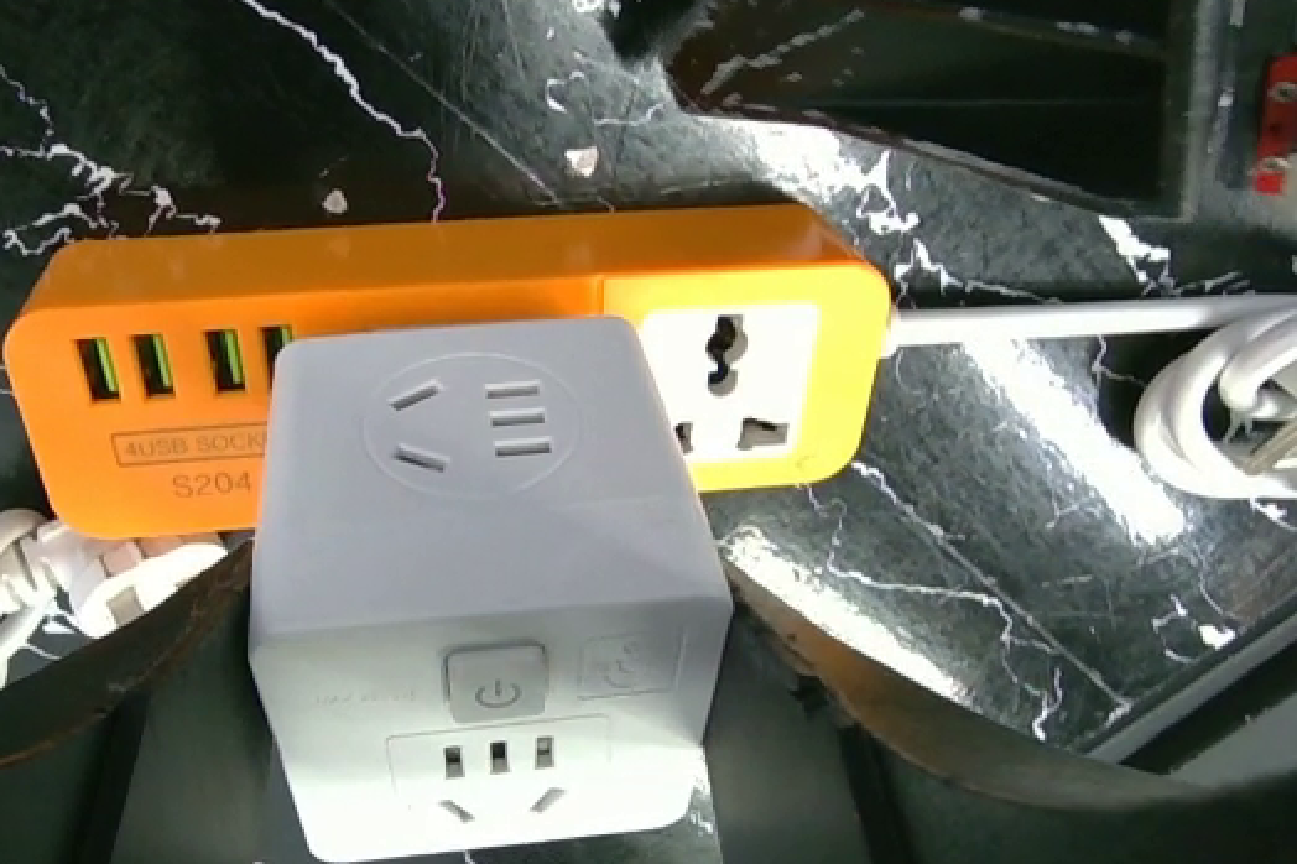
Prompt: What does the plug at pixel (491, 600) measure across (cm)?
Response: 5.6 cm

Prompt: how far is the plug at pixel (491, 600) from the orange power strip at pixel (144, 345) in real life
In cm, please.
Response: 9.0 cm

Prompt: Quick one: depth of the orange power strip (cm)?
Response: 16.8 cm

